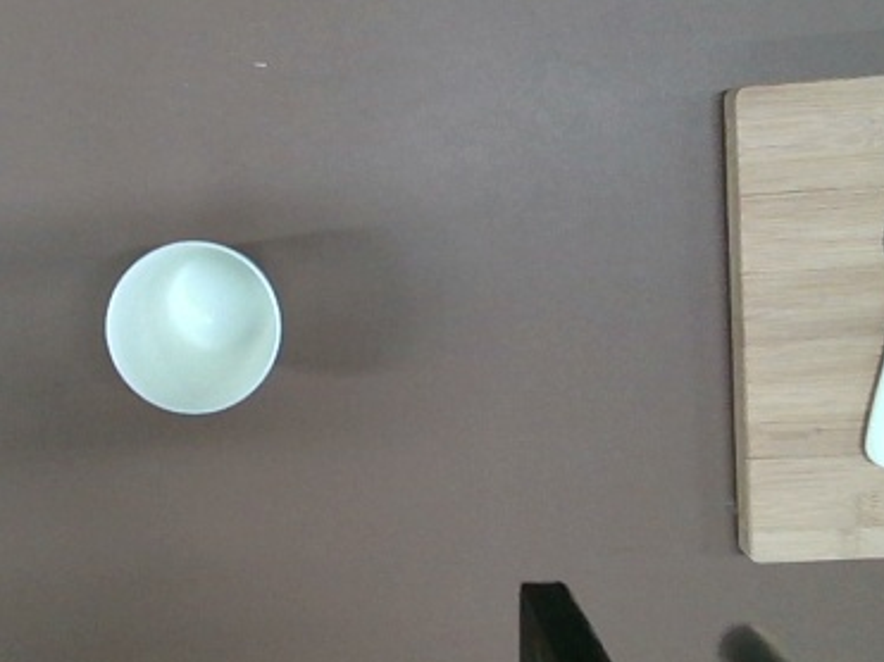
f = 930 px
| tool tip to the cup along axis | 321 millimetres |
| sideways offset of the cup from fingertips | left by 46 millimetres |
